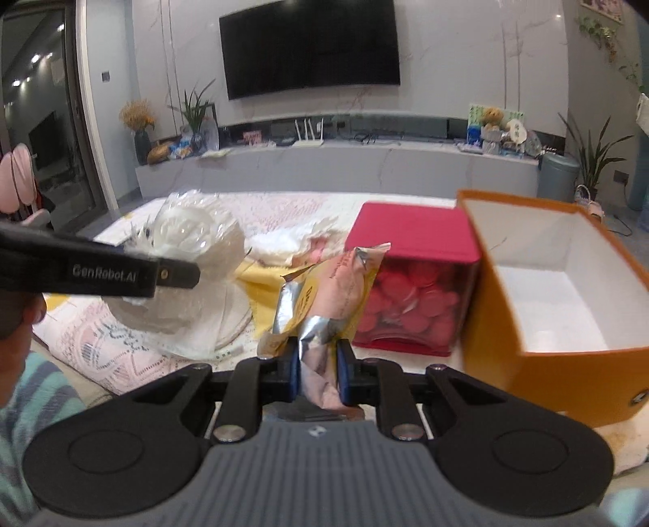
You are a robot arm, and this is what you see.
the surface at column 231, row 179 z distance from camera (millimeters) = 2013
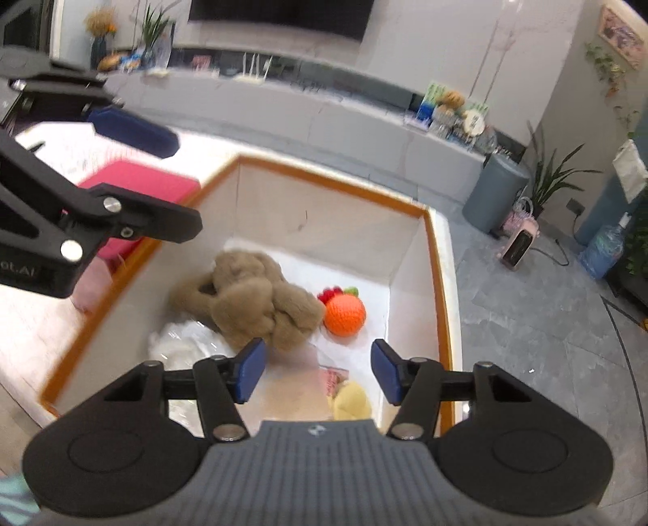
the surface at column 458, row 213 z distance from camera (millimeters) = 1487
